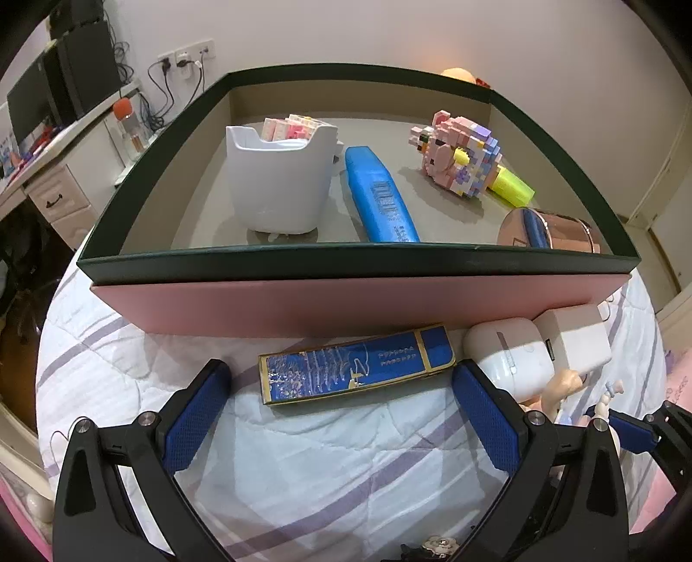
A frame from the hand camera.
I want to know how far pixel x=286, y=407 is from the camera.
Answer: Roughly 9.8 cm.
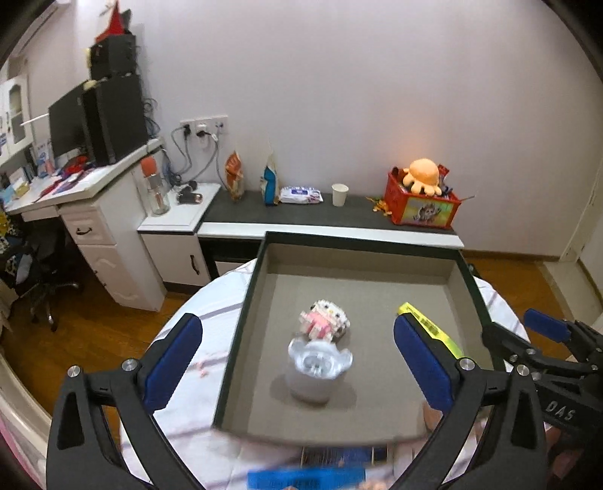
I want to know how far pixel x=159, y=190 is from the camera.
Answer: Roughly 86.0 cm.
